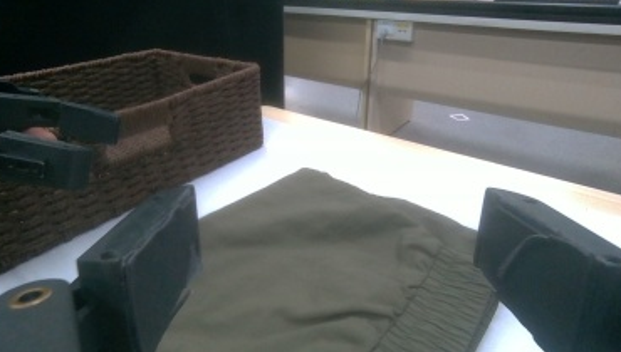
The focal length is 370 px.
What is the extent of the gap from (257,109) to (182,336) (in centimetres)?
34.7

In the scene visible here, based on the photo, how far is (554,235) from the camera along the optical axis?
0.07 m

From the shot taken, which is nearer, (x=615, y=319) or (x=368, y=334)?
(x=615, y=319)

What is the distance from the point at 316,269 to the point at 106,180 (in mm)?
247

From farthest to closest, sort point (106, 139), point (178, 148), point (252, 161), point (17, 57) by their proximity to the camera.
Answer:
point (17, 57)
point (252, 161)
point (178, 148)
point (106, 139)

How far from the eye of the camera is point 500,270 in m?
0.09

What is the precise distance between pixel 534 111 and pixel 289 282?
1581 millimetres

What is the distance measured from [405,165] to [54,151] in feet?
1.37

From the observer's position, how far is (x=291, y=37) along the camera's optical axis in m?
2.10

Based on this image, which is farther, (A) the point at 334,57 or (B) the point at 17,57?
(A) the point at 334,57

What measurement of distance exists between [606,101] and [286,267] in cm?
156.9

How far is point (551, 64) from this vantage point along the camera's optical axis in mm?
1415

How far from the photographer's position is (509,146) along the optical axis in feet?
6.95

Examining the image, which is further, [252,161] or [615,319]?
[252,161]

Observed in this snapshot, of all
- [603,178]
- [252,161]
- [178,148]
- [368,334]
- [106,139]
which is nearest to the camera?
[368,334]

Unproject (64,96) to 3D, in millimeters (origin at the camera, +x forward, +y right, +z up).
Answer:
(544, -373, 121)

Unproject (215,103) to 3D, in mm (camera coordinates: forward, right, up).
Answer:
(465, -121, 93)

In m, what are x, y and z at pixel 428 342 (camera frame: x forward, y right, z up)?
(0.243, 0.079, -0.112)

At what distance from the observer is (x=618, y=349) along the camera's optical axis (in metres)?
0.07

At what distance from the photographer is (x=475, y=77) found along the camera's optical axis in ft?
5.26

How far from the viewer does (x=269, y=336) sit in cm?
25.6

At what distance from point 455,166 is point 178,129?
387 millimetres

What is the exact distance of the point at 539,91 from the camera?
147.9 centimetres
